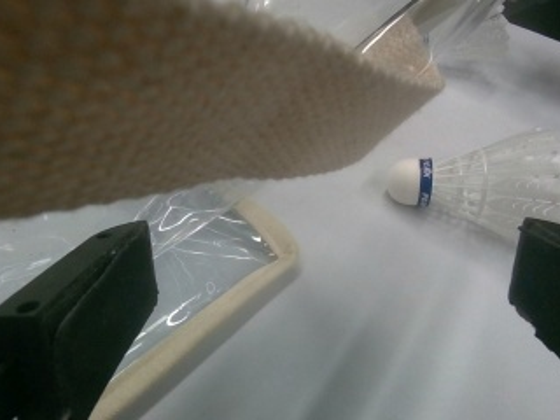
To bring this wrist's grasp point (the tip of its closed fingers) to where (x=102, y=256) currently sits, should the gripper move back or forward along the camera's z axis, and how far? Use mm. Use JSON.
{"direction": "back", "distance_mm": 42}

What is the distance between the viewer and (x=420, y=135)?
0.893 feet

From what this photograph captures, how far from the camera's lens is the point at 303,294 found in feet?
0.547

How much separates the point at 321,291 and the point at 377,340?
0.102 feet

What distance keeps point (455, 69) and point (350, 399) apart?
34.2cm

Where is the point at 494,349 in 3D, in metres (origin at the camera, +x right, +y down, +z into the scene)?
(0.094, 0.061, 0.162)

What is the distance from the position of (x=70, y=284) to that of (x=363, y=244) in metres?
0.151

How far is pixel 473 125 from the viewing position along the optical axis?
0.296 metres

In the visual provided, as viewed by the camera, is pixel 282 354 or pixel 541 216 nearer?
pixel 282 354

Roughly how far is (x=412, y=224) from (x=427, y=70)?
12.5 cm

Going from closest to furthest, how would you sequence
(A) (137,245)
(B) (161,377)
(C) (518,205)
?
(A) (137,245) < (B) (161,377) < (C) (518,205)

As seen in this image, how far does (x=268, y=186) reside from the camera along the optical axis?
21.1 centimetres

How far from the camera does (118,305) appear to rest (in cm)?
7.4

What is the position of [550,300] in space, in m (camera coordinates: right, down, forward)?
(0.057, 0.019, 0.077)

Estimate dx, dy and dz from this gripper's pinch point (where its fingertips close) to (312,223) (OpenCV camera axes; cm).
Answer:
(0.3, -0.1, 8.4)

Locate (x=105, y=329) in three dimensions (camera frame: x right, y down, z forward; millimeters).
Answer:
(-31, 22, 69)

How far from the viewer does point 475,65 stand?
0.381 metres

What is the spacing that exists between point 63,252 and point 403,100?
0.496 feet

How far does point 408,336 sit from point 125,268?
0.418 feet

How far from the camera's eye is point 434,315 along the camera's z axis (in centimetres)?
17.0

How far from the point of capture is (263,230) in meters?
0.183

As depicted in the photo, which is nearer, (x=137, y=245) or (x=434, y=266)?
(x=137, y=245)

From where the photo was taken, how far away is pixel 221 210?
0.598 ft

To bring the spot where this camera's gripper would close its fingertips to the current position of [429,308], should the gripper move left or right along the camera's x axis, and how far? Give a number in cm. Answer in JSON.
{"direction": "right", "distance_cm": 5.5}

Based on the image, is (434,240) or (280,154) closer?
(280,154)

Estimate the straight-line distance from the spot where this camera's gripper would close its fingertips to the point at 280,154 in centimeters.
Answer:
5.6

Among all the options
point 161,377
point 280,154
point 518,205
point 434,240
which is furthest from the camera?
point 434,240
